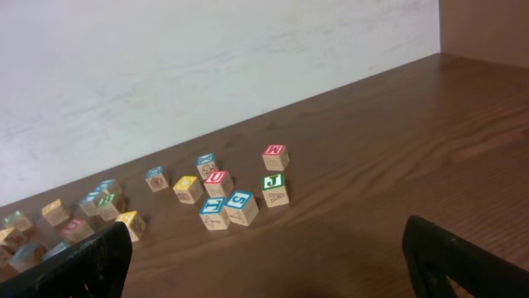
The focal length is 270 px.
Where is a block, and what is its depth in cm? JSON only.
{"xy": [213, 214], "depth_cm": 33.5}
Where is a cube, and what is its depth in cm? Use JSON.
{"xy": [273, 182], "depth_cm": 35.2}
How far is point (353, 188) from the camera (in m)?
0.343
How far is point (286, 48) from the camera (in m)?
0.575
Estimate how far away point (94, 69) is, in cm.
51.9
